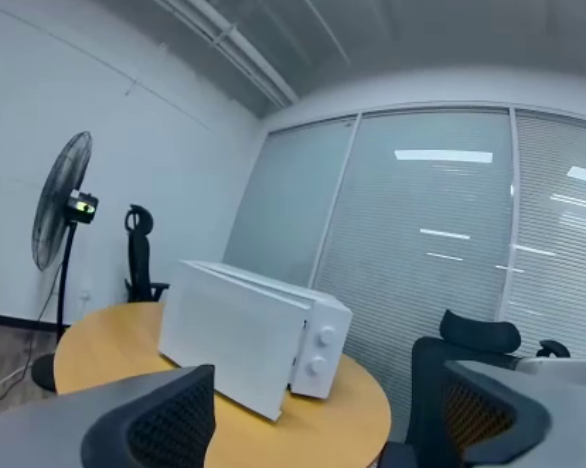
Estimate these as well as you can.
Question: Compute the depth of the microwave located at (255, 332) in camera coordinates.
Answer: Looks like 0.391 m.

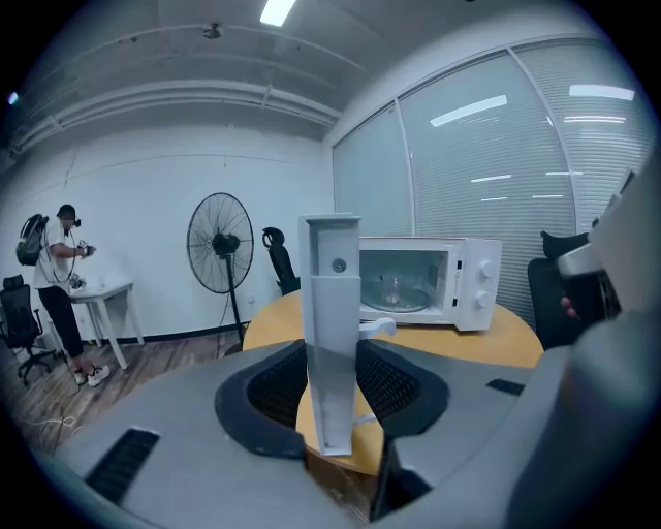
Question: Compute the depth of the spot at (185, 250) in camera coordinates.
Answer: Looks like 1.343 m.

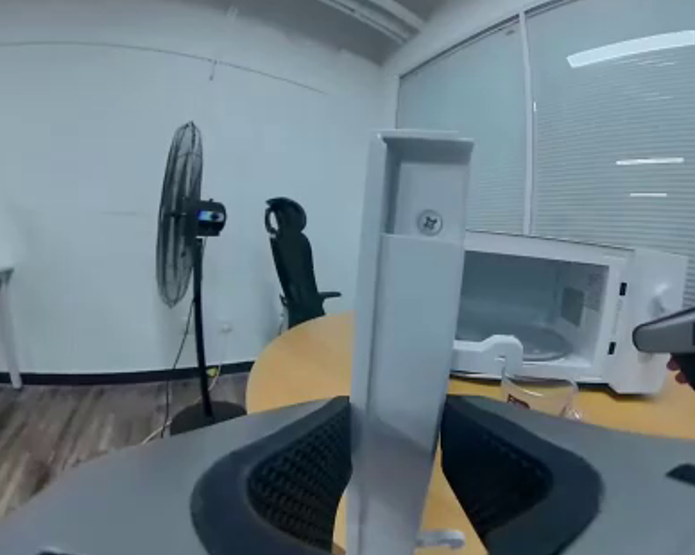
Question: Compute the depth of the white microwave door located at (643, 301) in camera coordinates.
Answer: Looks like 0.267 m.

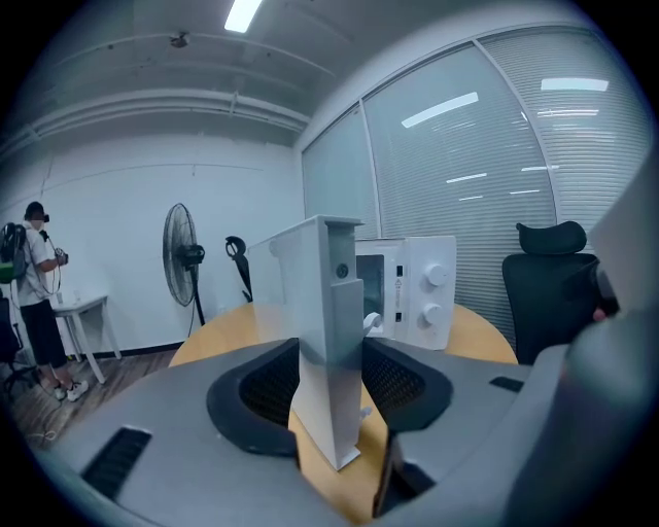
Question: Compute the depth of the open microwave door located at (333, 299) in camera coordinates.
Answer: Looks like 0.081 m.

